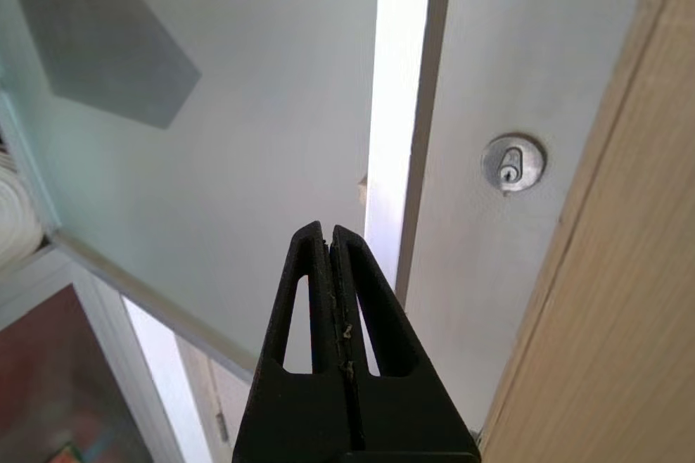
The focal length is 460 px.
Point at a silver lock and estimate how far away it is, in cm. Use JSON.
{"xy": [513, 160], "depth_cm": 36.8}
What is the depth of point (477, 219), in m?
0.416
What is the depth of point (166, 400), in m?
1.080
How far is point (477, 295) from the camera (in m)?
0.456
